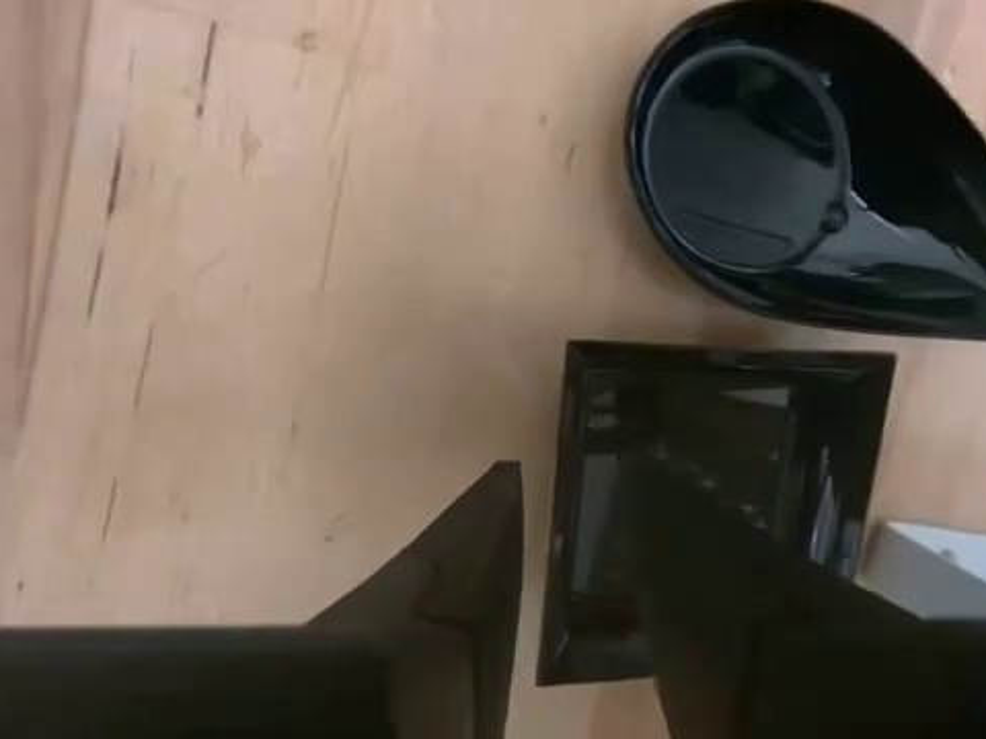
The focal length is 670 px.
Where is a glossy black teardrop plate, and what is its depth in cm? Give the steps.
Pixel: (789, 105)
Edges: (870, 331), (892, 39)
Span in pixels = sqrt((892 - 870)**2 + (331 - 39)**2) = 293 px
Actual span ~ 4.8 cm
Distance = focal length * actual span / span in pixels = 670 * 4.8 / 293 = 11.0 cm
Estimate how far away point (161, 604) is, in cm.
11.8
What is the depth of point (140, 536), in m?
0.115
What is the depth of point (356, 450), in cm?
12.0
